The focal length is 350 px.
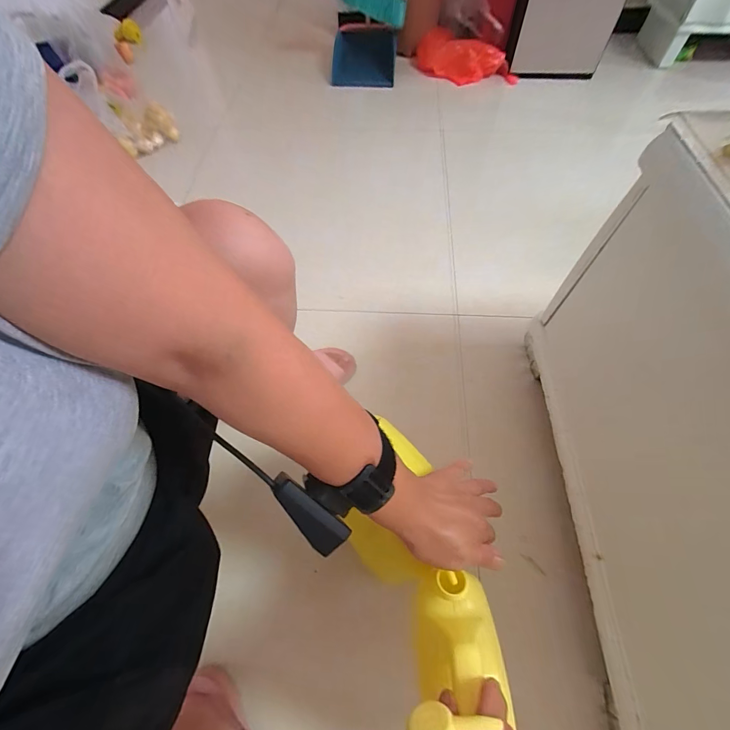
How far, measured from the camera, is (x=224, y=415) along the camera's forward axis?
8.42 inches

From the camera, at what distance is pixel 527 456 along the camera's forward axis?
65.1 centimetres

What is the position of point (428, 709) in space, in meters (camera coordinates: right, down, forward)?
(0.038, 0.207, 0.209)

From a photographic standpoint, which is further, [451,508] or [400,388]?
[400,388]

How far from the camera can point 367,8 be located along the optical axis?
4.136 ft

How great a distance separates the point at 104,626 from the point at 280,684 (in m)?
0.346

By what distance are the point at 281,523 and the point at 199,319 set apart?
0.514m

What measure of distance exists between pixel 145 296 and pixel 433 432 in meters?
0.621

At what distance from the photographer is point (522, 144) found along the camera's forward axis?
1.217 meters

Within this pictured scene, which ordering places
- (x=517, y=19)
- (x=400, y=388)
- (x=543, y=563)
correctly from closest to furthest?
(x=543, y=563), (x=400, y=388), (x=517, y=19)

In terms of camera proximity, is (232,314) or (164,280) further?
(232,314)

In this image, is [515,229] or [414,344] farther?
[515,229]

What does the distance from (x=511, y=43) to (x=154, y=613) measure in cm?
176.8

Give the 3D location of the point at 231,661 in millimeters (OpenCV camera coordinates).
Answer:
(-200, 442, 519)

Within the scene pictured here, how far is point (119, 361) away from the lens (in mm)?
168

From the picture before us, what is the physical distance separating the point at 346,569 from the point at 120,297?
1.875 feet

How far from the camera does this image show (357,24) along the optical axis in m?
1.348

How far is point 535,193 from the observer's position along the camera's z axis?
3.660 feet

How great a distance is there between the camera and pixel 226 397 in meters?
0.200

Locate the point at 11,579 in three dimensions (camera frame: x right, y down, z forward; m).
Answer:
(-0.155, 0.094, 0.153)

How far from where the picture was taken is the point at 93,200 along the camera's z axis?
126 millimetres

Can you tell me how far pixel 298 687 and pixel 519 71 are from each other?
1.878 metres

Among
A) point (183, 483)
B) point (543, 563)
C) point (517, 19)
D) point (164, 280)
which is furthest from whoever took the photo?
point (517, 19)
